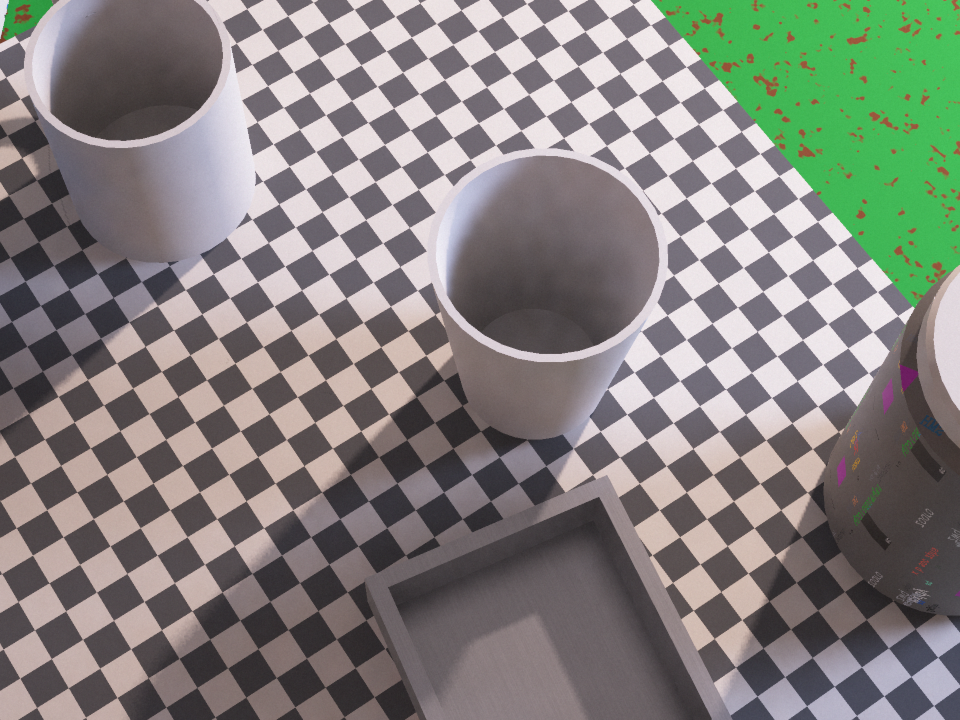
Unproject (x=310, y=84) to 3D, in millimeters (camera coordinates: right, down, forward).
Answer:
(-73, -118, 731)

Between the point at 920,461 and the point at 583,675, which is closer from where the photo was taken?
the point at 920,461

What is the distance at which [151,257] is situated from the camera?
69.1cm

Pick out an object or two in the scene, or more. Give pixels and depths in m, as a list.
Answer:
- cup [544,284]: 0.670 m

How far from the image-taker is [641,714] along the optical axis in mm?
621

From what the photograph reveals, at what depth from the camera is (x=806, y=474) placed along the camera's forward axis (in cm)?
66.3

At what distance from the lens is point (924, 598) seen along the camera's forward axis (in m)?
0.623

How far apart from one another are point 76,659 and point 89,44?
0.776ft

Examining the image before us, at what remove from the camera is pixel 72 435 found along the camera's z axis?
66.4 cm

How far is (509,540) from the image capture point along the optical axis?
0.625 metres

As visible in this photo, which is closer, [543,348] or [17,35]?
[543,348]

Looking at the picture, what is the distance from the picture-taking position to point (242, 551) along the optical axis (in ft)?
2.120

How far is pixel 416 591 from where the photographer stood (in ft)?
2.070

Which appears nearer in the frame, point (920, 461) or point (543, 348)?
point (920, 461)

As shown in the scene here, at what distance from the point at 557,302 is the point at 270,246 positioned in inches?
4.76

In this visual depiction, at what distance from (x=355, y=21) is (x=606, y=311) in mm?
188

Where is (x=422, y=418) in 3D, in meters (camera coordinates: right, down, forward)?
(-0.023, 0.023, 0.670)

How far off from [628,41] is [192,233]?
21.0cm
